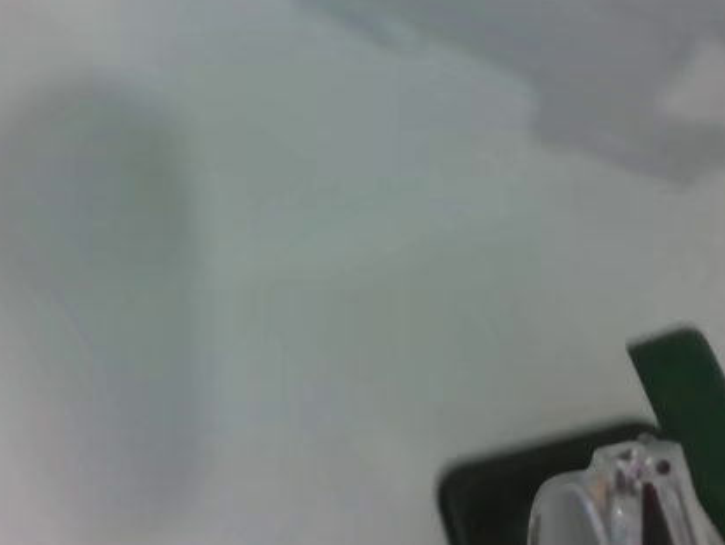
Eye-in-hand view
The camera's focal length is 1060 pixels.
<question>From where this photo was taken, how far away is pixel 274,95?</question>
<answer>about 15.0 inches</answer>
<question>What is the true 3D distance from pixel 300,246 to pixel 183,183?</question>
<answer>about 1.9 inches</answer>
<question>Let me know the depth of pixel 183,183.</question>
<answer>about 14.3 inches</answer>
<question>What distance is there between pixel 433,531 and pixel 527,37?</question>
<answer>about 7.3 inches</answer>
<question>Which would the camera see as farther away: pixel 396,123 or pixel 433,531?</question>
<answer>pixel 396,123</answer>
